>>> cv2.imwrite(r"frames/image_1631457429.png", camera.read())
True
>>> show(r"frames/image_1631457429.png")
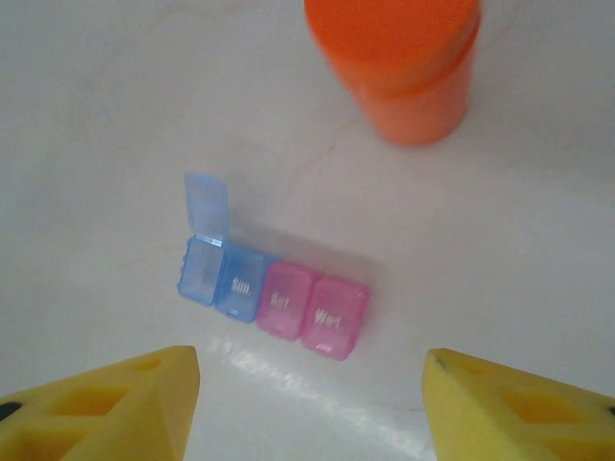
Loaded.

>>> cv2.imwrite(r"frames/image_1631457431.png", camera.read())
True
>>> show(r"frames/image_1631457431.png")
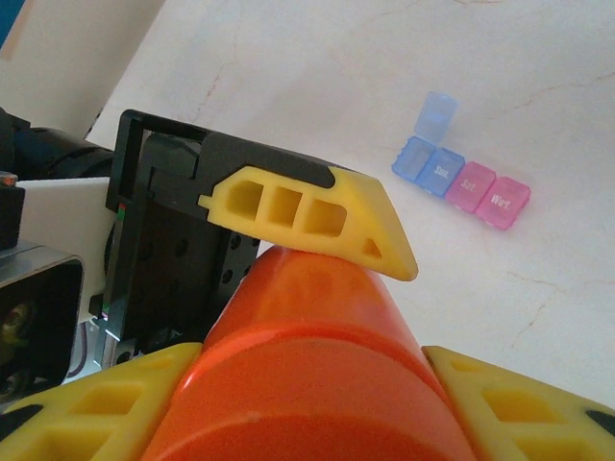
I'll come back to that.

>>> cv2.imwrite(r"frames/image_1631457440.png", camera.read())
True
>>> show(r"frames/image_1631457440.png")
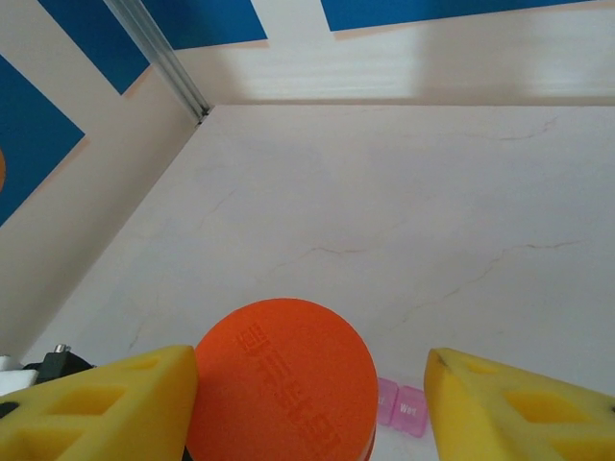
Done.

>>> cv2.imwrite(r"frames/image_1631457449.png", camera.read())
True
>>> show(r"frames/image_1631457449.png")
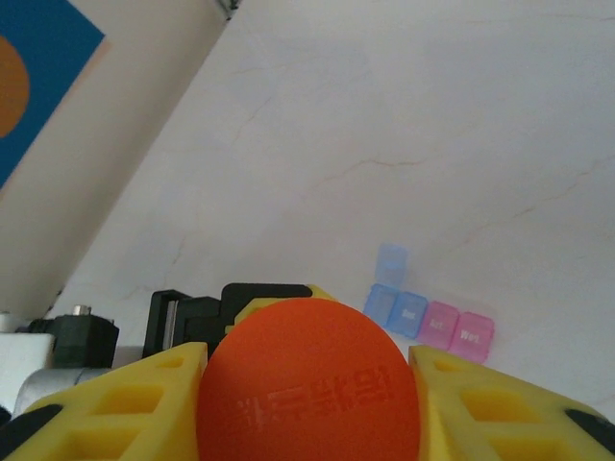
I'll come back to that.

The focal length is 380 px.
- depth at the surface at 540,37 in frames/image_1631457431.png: 33.3 cm
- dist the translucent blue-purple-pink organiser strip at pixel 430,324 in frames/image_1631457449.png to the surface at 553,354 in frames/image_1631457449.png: 10.0 cm
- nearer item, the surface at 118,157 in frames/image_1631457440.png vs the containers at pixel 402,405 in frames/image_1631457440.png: the containers at pixel 402,405 in frames/image_1631457440.png
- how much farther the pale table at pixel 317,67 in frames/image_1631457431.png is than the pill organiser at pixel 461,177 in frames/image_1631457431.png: 11.5 cm
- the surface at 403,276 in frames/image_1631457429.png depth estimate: 21.0 cm
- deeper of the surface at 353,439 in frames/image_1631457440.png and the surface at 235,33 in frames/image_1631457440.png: the surface at 235,33 in frames/image_1631457440.png
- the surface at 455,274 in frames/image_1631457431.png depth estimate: 33.4 cm
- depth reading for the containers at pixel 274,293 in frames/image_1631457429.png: 21.2 cm
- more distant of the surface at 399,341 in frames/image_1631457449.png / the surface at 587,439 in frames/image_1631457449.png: the surface at 399,341 in frames/image_1631457449.png
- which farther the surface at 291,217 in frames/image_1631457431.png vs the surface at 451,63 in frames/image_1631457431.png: the surface at 451,63 in frames/image_1631457431.png
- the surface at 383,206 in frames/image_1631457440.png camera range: 51.7 cm
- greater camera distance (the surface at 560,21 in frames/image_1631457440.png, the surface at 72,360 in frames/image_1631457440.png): the surface at 560,21 in frames/image_1631457440.png
